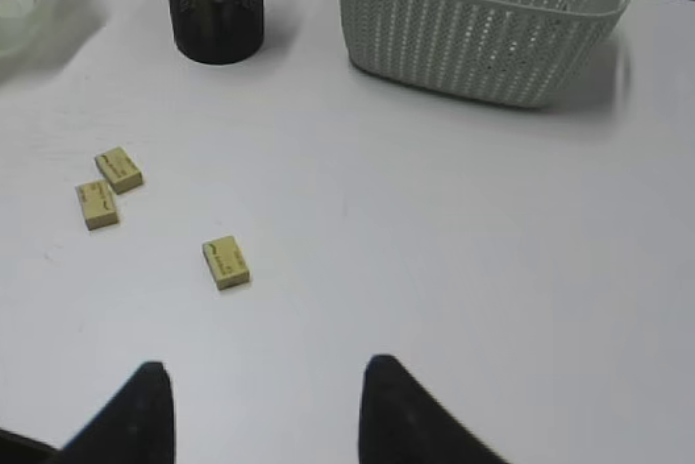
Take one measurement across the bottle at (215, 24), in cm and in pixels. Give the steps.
Actual size ≈ 7.1 cm
Edge pixels: (173, 24), (262, 24)
Apparent size = 262 - 173 = 89 px
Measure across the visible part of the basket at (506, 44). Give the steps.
Actual size ≈ 17.2 cm
Edge pixels: (346, 46), (594, 46)
Apparent size = 594 - 346 = 248 px
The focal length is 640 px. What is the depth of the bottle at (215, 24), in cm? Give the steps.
Depth = focal length * actual size / apparent size = 640 * 7.1 / 89 = 51.1 cm
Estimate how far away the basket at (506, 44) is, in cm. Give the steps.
Depth = focal length * actual size / apparent size = 640 * 17.2 / 248 = 44.4 cm
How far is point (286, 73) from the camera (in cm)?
51.6
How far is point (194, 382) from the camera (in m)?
0.359
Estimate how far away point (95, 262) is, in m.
0.406
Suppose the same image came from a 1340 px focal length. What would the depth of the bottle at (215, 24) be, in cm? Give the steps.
Depth = focal length * actual size / apparent size = 1340 * 7.1 / 89 = 106.9 cm
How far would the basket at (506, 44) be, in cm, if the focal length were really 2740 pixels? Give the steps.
Depth = focal length * actual size / apparent size = 2740 * 17.2 / 248 = 190.0 cm
